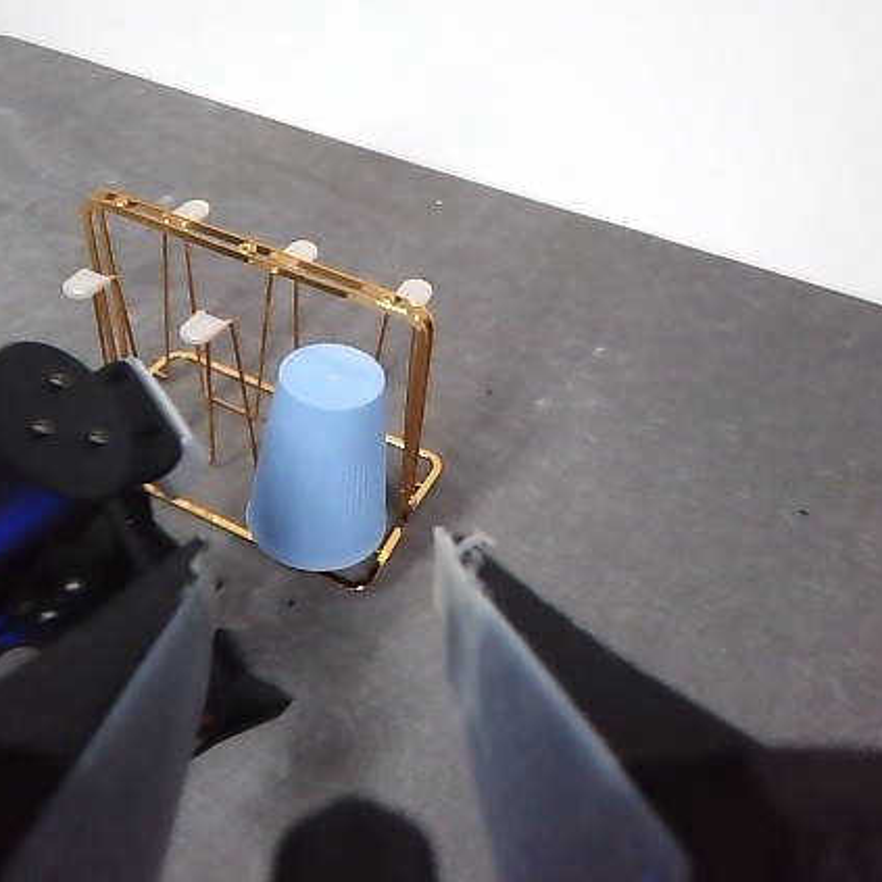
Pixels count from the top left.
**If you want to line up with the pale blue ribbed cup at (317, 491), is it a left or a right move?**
Left.

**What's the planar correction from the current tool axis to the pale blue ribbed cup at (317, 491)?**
Left: 1.3 cm, down: 16.0 cm.

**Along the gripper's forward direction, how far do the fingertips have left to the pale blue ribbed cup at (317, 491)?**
33.1 cm.

